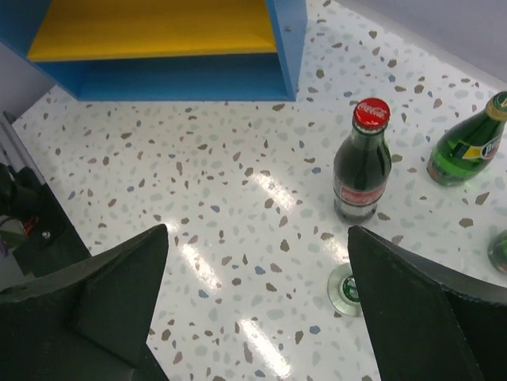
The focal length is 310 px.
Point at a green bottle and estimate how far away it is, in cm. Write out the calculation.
Location: (469, 146)
Edges: (460, 122), (489, 161)
Apparent span = √((489 - 460)² + (161 - 122)²) = 49 px
Real span ≈ 6.1 cm
Depth = focal length · real span / apparent span = 310 · 6.1 / 49 = 38.6 cm
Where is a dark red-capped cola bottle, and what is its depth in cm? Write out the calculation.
Location: (363, 156)
Edges: (334, 160), (390, 160)
Apparent span = 390 - 334 = 56 px
Real span ≈ 5.6 cm
Depth = focal length · real span / apparent span = 310 · 5.6 / 56 = 31.0 cm
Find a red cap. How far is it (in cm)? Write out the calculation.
Location: (372, 113)
Edges: (353, 115), (390, 115)
Apparent span = 390 - 353 = 37 px
Real span ≈ 2.7 cm
Depth = focal length · real span / apparent span = 310 · 2.7 / 37 = 22.6 cm
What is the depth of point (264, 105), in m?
0.601
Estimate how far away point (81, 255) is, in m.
0.587
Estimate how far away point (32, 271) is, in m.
0.599
